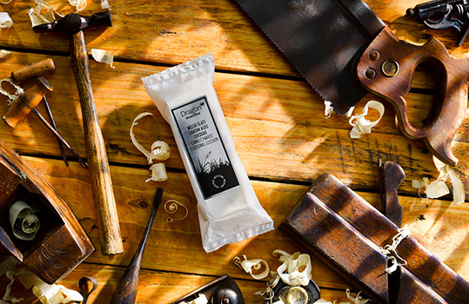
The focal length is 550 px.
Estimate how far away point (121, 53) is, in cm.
62.5
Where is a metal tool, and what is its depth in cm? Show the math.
Position in the image: (92, 126)
Edge pixels: (73, 13), (113, 253)
Apparent size = sqrt((113 - 73)^2 + (253 - 13)^2) = 243 px
Actual size ≈ 25.9 cm
Distance from the camera = focal length * actual size / apparent size = 550 * 25.9 / 243 = 58.6 cm
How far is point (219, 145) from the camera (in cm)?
58.7
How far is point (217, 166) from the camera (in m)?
0.584
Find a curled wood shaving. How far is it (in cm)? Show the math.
Position in the image: (441, 184)
Edge pixels: (413, 180), (464, 189)
Apparent size = sqrt((464 - 413)^2 + (189 - 180)^2) = 52 px
Actual size ≈ 5.8 cm
Distance from the camera = focal length * actual size / apparent size = 550 * 5.8 / 52 = 61.3 cm
